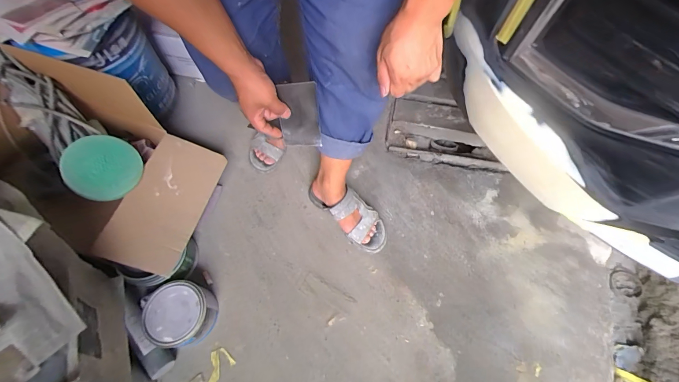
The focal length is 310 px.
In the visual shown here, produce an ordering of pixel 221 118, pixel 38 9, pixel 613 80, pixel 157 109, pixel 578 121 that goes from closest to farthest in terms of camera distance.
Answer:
pixel 613 80 < pixel 578 121 < pixel 38 9 < pixel 157 109 < pixel 221 118

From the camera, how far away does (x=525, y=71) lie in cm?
47.3

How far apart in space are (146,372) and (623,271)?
1352mm

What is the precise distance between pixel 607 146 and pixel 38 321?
86.4cm

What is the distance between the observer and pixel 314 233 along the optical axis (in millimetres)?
847

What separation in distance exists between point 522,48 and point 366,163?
0.532 meters

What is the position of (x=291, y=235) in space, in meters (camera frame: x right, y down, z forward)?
(-0.131, 0.122, 0.844)

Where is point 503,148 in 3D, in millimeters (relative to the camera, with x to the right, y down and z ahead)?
(286, -74, 542)

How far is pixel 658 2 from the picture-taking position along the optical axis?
320 millimetres

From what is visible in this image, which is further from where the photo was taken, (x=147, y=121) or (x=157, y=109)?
(x=157, y=109)

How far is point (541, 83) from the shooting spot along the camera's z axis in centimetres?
46.5

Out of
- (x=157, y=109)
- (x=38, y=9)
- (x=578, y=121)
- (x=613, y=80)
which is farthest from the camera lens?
(x=157, y=109)

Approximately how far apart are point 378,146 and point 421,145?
151 millimetres

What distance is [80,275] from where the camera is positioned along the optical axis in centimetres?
55.1

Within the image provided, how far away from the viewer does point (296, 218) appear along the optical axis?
2.853ft

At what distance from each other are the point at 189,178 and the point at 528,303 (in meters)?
0.902

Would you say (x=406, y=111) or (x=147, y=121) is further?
(x=406, y=111)

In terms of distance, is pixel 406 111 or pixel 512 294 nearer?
pixel 512 294

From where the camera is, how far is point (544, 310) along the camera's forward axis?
0.760 m

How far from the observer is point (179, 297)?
672 millimetres

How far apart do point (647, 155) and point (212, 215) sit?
858 mm

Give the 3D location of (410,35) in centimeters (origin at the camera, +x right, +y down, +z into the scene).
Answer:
(8.9, -19.5, 38.8)

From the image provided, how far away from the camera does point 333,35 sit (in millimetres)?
484
